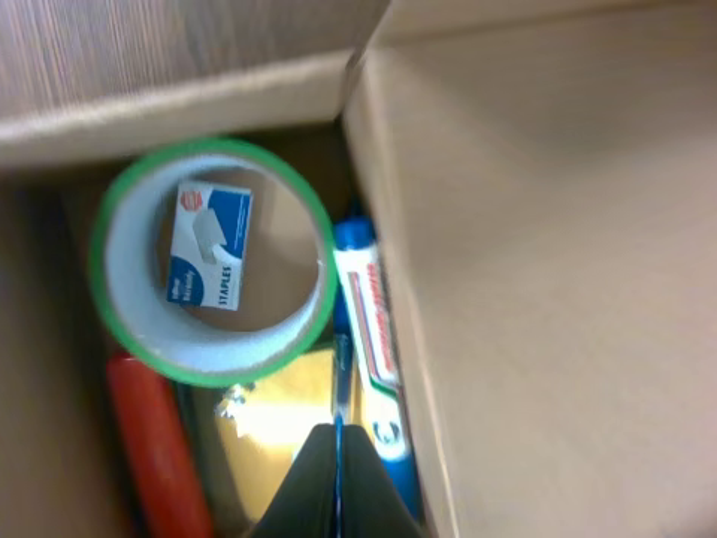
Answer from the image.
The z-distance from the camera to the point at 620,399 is 6 inches.
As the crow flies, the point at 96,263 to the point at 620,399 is 7 inches.
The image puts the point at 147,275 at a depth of 8 inches.
